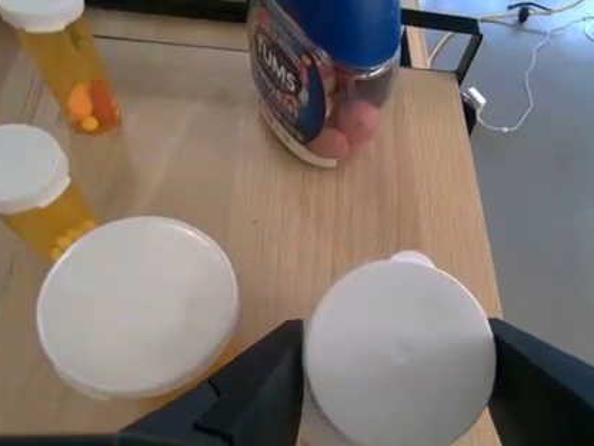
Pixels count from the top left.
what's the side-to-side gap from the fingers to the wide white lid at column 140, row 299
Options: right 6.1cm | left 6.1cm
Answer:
left 6.1cm
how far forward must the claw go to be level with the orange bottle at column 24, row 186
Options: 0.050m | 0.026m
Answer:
0.026m
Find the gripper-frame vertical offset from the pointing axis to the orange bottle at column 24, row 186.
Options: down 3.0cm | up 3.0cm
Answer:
up 3.0cm
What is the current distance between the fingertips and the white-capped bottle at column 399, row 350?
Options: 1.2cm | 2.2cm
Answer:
2.2cm
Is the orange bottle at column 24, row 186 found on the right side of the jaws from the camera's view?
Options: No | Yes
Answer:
No
